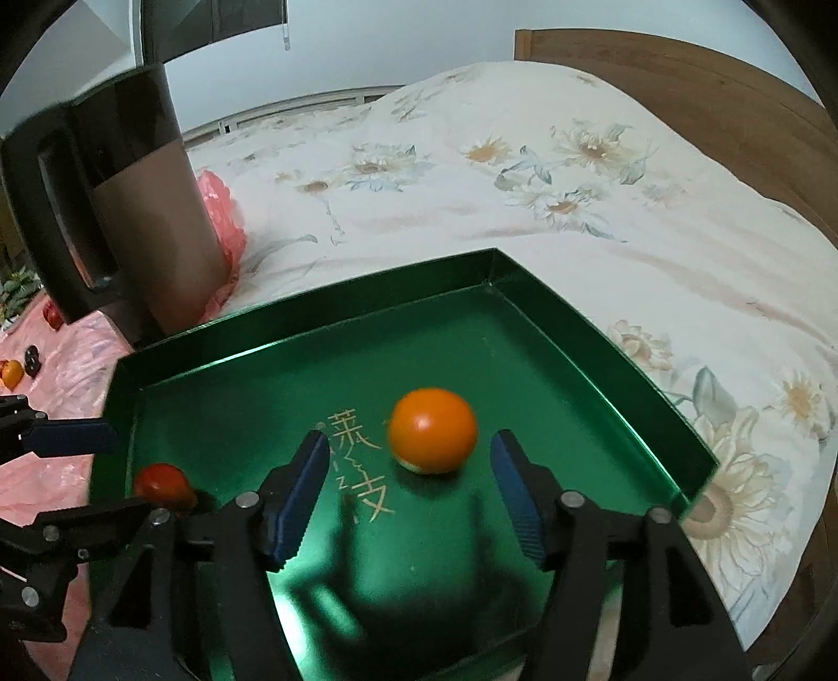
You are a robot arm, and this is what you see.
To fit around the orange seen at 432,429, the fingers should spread 3.8 cm.
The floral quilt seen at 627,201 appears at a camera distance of 33.6 cm.
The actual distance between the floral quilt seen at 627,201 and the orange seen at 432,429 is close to 43.3 cm.
